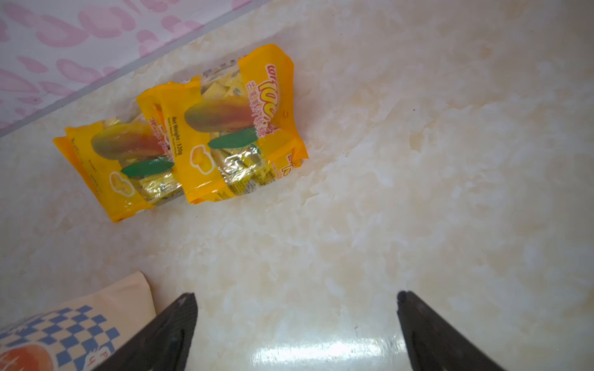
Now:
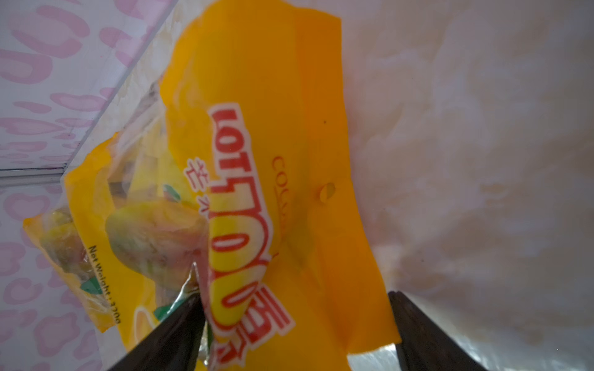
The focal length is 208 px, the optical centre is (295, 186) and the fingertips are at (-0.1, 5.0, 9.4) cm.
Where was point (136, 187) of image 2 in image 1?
[208, 96]
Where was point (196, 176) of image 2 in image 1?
[250, 86]
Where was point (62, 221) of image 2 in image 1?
[122, 122]
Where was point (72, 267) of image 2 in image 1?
[123, 154]
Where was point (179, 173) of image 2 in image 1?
[243, 85]
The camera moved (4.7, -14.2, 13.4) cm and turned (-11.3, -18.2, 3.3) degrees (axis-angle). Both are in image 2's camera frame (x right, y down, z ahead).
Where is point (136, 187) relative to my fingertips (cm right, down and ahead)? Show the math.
Match in image 1: (208, 96)
Lens distortion: small, but non-square pixels can throw off triangulation
Depth by eye ≈ 10.3 cm
Right of the camera = (x - centre x) * depth / focal length = (136 - 295) * 10.3 / 208 = -7.9 cm
Down from the camera = (y - centre y) * depth / focal length = (187 - 186) * 10.3 / 208 = 0.0 cm
From the fingertips = (right, down, depth) - fingertips = (-7.9, 0.0, 10.3) - (-0.1, 5.0, 9.4) = (-7.8, -5.0, 0.9) cm
Between the fingers? no
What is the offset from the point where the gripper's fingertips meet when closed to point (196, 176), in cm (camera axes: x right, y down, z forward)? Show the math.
Match in image 1: (250, 86)
Lens distortion: small, but non-square pixels can throw off triangulation
Depth by eye ≈ 7.7 cm
Right of the camera = (x - centre x) * depth / focal length = (196 - 295) * 7.7 / 208 = -3.7 cm
Down from the camera = (y - centre y) * depth / focal length = (176 - 186) * 7.7 / 208 = -0.4 cm
From the fingertips = (right, down, depth) - fingertips = (-3.7, -0.4, 7.7) - (-0.1, 5.0, 9.4) = (-3.6, -5.4, -1.7) cm
Between the fingers? no
